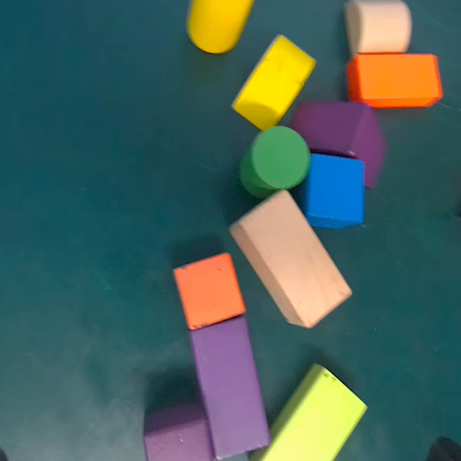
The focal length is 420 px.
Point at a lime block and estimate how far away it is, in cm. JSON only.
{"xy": [310, 435], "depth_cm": 20.9}
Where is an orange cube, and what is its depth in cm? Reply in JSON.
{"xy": [209, 290], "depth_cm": 21.0}
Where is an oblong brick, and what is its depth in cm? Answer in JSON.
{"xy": [230, 385], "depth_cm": 20.5}
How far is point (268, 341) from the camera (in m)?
0.225
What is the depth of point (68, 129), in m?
0.222
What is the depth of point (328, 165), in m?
0.210
